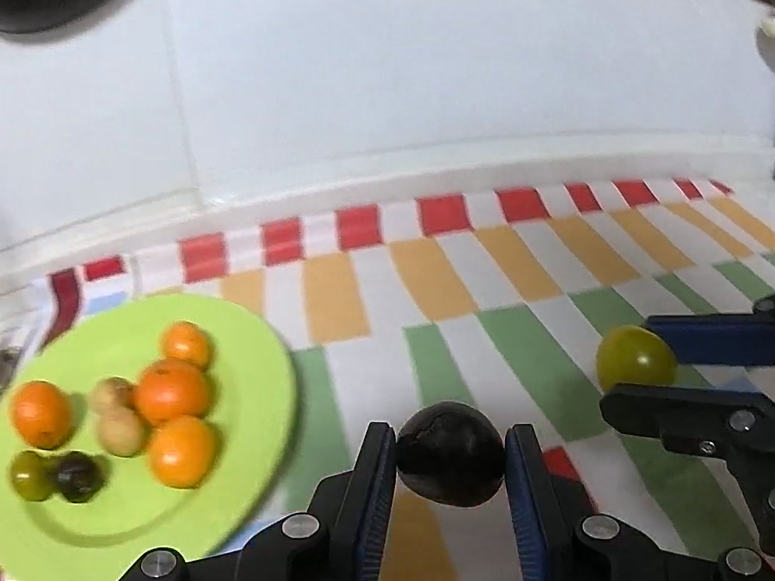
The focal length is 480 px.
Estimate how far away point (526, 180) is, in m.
0.436
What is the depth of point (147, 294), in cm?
33.8
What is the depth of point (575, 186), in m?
0.452
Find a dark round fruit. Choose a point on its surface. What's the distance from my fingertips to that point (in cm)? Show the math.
Where the fingertips would meet: at (448, 440), depth ≈ 13.1 cm
Dark round fruit: at (448, 456), depth ≈ 11.7 cm
Forward = object depth − fingertip depth = 11.7 − 13.1 = -1.4 cm
Right of the fingertips ≈ 0.0 cm
Down from the fingertips ≈ 0.0 cm
Distance = √(forward² + right² + down²) = √((-1.4)² + 0.0² + 0.0²) = 1.4 cm
